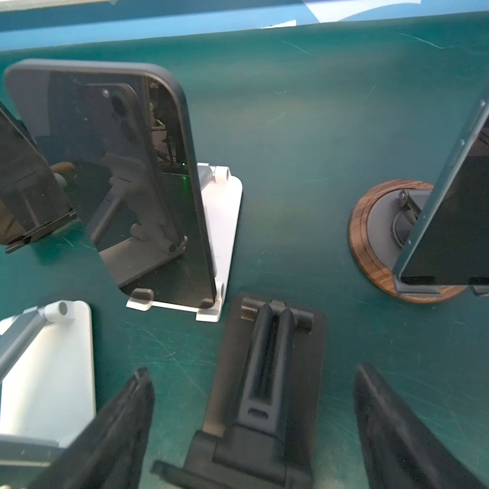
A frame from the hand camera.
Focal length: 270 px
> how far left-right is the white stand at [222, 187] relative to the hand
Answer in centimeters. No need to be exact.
2 centimeters left
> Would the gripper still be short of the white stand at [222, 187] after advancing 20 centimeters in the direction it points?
No
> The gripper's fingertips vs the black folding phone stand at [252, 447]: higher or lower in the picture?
Higher
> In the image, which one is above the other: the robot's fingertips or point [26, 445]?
The robot's fingertips
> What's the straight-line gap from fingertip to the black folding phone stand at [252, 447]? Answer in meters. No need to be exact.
0.03 meters
